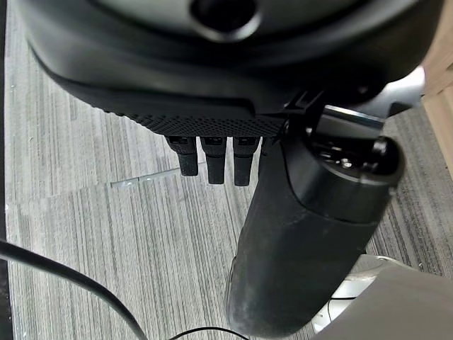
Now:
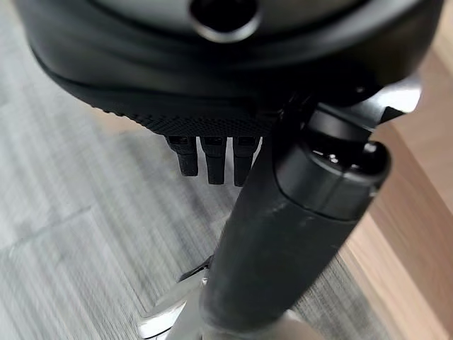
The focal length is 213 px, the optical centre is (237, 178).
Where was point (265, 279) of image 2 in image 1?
on the gripper
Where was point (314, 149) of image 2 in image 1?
on the gripper
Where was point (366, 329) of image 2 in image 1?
out of view
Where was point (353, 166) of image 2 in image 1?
on the gripper
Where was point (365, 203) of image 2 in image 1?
on the gripper
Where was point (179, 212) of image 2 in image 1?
hidden
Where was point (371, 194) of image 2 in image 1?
on the gripper
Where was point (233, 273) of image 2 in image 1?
on the gripper
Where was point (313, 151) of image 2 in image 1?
on the gripper
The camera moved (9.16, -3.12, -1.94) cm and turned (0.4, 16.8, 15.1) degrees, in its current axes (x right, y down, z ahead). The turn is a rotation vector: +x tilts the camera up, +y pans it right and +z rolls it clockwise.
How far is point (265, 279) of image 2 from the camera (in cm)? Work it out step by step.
In image 1: it moves with the camera, so can't triangulate
Depth by eye ≈ 7.6 cm
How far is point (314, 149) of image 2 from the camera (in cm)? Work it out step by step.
In image 1: it moves with the camera, so can't triangulate
Depth by eye ≈ 5.4 cm
